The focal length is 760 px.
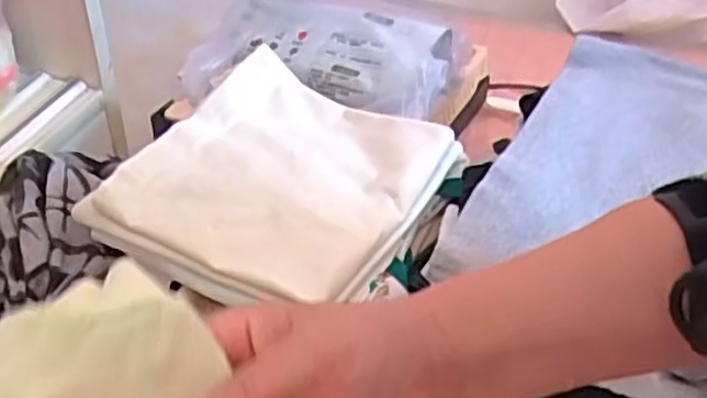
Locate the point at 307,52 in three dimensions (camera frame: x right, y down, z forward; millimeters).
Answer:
(-44, -140, 723)

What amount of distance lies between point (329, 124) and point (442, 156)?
0.093 metres

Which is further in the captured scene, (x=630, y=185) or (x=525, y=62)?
(x=525, y=62)

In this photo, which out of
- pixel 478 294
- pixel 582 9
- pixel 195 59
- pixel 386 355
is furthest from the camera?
pixel 582 9

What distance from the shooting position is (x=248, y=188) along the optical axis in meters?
0.526

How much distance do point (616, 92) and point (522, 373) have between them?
0.375 metres

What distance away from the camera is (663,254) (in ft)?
1.104

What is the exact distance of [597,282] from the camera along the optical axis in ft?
1.094

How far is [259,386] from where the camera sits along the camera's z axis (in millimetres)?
273

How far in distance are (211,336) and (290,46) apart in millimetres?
492

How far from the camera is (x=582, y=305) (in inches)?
12.98

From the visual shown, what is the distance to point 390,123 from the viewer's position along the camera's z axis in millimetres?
582

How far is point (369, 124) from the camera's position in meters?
0.590

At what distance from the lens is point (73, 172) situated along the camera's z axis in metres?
0.571

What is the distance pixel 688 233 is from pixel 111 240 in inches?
14.13

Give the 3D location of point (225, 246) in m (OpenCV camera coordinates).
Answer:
(-0.082, 0.030, 0.483)

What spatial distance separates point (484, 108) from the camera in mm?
853

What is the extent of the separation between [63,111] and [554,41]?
2.087 feet

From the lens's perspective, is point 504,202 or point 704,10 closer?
point 504,202

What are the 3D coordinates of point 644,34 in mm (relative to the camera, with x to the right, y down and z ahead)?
(367, -208, 990)

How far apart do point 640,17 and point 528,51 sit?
5.40 inches

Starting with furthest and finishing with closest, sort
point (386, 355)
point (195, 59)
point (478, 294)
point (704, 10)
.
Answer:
point (704, 10) > point (195, 59) > point (478, 294) > point (386, 355)

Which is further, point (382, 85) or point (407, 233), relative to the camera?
point (382, 85)
